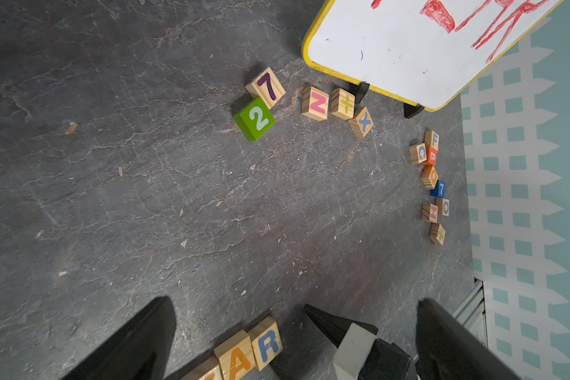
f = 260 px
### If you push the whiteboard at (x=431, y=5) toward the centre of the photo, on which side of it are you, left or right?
right

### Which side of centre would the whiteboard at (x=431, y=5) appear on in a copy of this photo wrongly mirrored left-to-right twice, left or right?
right

